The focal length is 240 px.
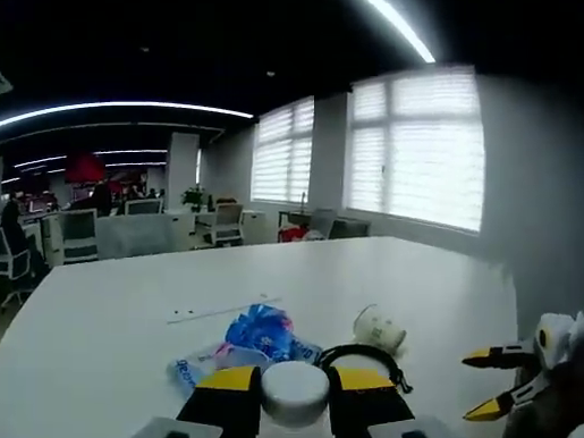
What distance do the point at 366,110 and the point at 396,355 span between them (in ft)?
9.493

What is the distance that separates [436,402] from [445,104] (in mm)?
2618

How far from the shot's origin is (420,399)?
0.271 m

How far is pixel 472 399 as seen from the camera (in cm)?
23.8

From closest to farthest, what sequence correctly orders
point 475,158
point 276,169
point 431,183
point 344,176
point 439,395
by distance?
1. point 439,395
2. point 475,158
3. point 431,183
4. point 344,176
5. point 276,169

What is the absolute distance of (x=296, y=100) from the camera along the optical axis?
3617 mm

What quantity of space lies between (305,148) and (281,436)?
3.498 metres

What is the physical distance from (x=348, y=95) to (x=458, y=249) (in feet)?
7.541

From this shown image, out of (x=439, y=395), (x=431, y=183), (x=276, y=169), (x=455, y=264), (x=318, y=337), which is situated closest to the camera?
(x=439, y=395)

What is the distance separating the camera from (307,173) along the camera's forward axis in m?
3.414

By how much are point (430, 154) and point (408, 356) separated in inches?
88.80

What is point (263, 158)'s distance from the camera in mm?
4256

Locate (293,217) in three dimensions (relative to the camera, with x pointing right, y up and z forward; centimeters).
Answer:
(1.3, 2.1, 300.1)

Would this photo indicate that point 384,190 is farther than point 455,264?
Yes

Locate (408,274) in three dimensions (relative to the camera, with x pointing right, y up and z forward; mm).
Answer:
(520, -233, 959)

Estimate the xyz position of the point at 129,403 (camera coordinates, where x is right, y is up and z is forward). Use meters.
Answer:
(-0.260, -0.268, 0.222)

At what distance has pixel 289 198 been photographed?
368.0 cm

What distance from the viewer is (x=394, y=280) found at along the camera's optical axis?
0.873 meters

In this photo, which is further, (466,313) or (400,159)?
(400,159)

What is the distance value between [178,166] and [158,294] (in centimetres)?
460.2

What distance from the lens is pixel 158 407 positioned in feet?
0.765

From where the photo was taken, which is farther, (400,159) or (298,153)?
(298,153)

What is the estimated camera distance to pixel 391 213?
242.3 centimetres
